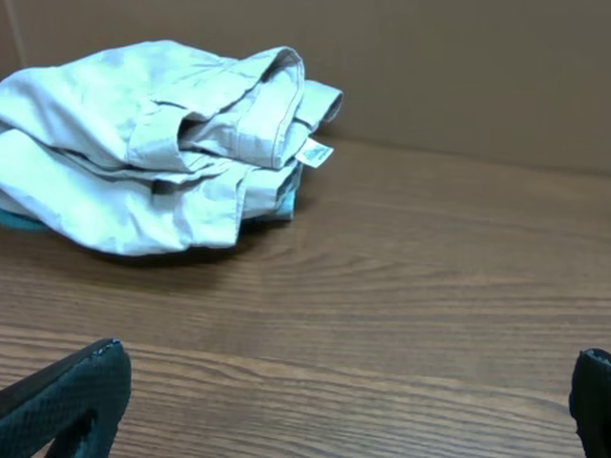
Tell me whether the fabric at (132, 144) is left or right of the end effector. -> Left.
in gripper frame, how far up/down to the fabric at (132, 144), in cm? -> 3.6cm down.
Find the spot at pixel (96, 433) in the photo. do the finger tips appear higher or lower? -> Higher.
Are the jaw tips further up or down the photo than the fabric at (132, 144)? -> Down.
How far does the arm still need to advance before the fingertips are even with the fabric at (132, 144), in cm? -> 24.3cm.
